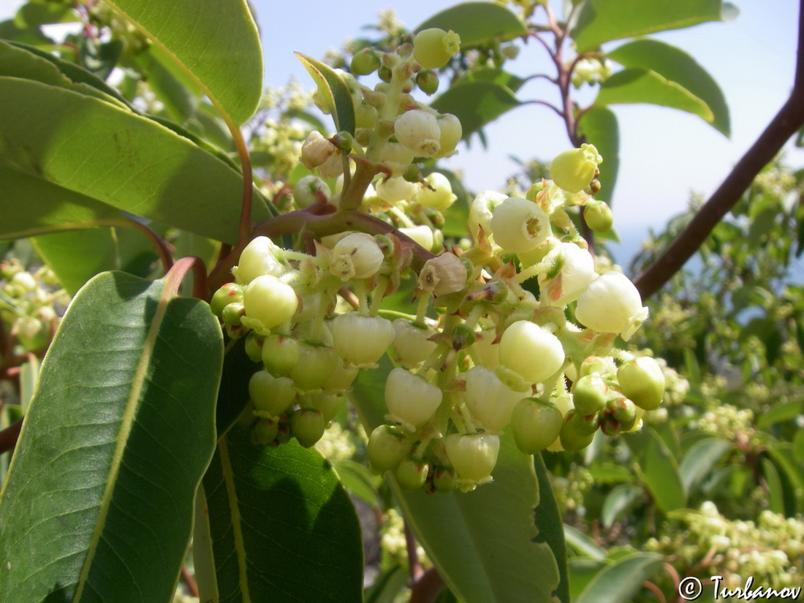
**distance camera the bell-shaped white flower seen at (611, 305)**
I'd estimate 4.8 in.

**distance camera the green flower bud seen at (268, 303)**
I'd estimate 4.8 in.

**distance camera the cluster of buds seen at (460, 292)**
I'd estimate 5.0 in.

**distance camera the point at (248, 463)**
I'd estimate 6.0 in.

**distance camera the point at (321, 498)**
I'd estimate 6.0 in.

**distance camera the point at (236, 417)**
I'd estimate 5.6 in.

